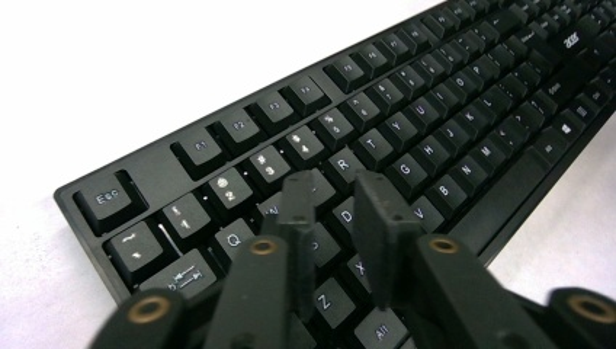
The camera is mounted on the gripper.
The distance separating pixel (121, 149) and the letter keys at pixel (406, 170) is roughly 13.1 cm.
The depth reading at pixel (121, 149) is 14.3 cm.
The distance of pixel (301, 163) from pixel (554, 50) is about 20.6 cm.
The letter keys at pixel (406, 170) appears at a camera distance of 14.5 cm.
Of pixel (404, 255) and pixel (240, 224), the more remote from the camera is pixel (240, 224).
